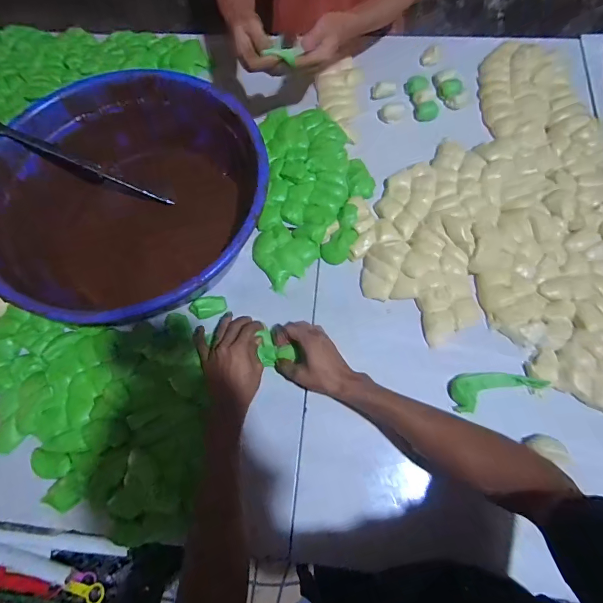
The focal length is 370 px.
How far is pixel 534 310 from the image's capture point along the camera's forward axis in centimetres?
56.8

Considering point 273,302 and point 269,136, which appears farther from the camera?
point 269,136

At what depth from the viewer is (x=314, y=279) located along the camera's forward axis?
0.61m

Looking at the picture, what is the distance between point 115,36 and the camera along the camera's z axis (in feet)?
2.66

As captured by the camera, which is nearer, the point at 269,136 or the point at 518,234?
the point at 518,234

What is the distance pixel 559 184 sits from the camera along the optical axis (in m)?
0.63

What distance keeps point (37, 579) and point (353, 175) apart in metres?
0.87

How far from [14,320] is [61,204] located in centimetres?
20.6

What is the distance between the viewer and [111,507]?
1.609 feet

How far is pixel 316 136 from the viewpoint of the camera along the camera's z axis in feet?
2.25

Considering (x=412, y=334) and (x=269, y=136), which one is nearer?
(x=412, y=334)

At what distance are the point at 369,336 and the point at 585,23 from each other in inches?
46.52

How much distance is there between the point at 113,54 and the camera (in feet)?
2.58

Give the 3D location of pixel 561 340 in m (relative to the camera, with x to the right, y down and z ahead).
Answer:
(0.391, 0.059, 0.556)

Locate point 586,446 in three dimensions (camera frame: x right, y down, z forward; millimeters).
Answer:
(407, 208, 530)

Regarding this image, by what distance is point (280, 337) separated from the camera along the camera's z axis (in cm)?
55.5

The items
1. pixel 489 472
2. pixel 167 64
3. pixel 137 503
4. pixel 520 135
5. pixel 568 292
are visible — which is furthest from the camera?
pixel 167 64

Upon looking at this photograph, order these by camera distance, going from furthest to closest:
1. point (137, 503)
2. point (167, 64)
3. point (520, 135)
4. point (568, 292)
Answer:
point (167, 64) > point (520, 135) > point (568, 292) > point (137, 503)

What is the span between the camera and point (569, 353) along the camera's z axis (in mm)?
550

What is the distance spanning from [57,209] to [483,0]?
1195mm

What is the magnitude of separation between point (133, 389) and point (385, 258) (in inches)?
17.34

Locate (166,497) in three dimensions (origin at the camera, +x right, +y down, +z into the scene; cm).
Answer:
(-17.9, 26.0, 48.6)

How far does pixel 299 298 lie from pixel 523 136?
50.7 centimetres
